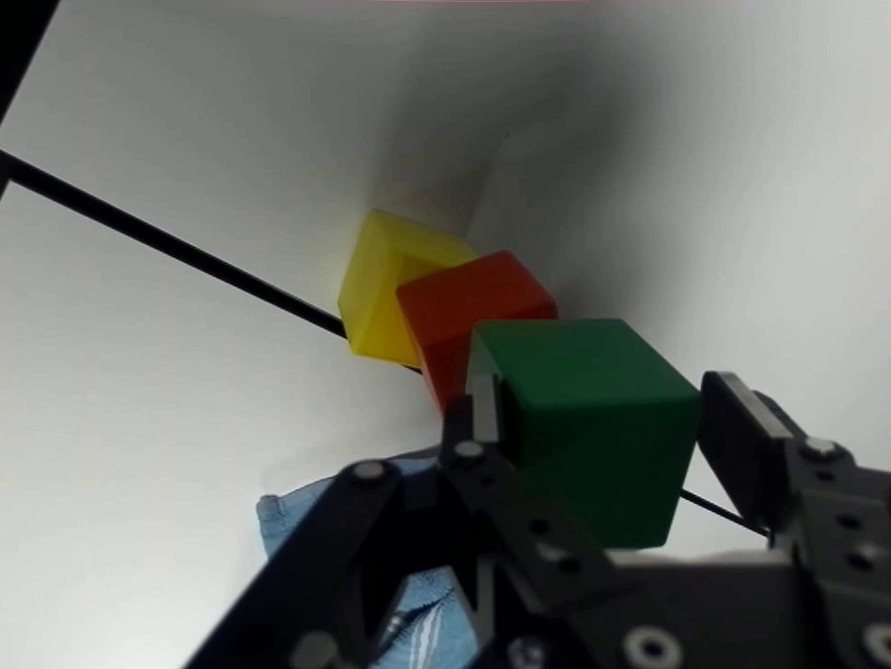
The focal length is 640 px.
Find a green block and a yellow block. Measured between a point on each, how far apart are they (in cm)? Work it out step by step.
Green block: at (600, 402), depth ≈ 15.1 cm
Yellow block: at (406, 252), depth ≈ 25.1 cm
Difference across the image ≈ 7.5 cm
Depth difference = 25.1 - 15.1 = 10.0 cm
Distance = √(difference across the image² + depth difference²) = √(7.5² + 10.0²) = 12.5 cm
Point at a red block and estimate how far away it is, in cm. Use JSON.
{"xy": [481, 291], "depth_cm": 23.5}
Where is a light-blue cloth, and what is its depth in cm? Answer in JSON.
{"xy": [432, 633], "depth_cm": 36.2}
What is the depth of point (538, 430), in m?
0.150
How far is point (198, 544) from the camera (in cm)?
35.3
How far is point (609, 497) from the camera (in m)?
0.162
